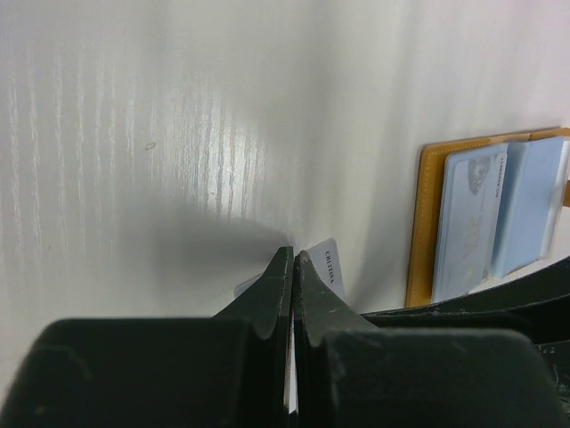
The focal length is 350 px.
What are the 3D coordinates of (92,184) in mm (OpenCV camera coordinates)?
(-60, -9, 105)

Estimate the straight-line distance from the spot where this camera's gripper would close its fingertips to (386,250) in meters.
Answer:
0.06

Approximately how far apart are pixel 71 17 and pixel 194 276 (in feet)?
0.29

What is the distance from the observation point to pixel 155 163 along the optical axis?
11.3cm

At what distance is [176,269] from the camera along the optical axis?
126 mm

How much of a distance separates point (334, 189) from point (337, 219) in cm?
1.5

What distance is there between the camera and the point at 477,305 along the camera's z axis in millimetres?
147

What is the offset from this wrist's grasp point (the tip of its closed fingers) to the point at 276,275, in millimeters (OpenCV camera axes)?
(-5, 0, -39)

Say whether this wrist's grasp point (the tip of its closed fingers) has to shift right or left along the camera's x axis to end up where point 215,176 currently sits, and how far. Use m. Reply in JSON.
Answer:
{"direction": "left", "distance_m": 0.028}

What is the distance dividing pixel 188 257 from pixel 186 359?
9.9 cm

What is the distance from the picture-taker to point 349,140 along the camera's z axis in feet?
0.50

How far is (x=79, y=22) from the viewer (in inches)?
3.65

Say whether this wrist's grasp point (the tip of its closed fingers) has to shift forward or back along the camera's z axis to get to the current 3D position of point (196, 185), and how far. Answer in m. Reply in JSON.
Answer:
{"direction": "back", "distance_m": 0.028}

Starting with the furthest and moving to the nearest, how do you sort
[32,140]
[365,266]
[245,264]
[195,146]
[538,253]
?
1. [538,253]
2. [365,266]
3. [245,264]
4. [195,146]
5. [32,140]

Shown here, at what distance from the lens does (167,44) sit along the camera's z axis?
0.10 m

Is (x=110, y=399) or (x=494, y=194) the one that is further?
(x=494, y=194)

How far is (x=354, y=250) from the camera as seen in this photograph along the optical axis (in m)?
0.17

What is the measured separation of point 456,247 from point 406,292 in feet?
0.13

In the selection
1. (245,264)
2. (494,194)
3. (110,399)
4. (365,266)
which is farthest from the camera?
(494,194)

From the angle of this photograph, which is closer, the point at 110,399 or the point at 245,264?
the point at 110,399

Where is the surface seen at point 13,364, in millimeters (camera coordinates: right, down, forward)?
(-85, 46, 106)

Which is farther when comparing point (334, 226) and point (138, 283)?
point (334, 226)

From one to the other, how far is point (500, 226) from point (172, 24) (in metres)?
0.22

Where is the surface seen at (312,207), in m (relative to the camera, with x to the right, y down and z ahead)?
(0.010, -0.003, 0.151)

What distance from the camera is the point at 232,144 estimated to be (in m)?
0.12

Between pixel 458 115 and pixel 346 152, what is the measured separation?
0.258 ft

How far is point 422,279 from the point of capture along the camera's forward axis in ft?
0.67
